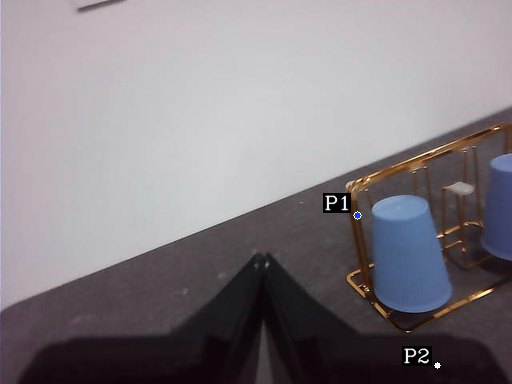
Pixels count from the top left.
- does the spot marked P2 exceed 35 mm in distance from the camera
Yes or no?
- Yes.
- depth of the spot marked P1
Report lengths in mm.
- Approximately 428 mm.
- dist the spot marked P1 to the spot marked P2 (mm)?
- Approximately 386 mm.
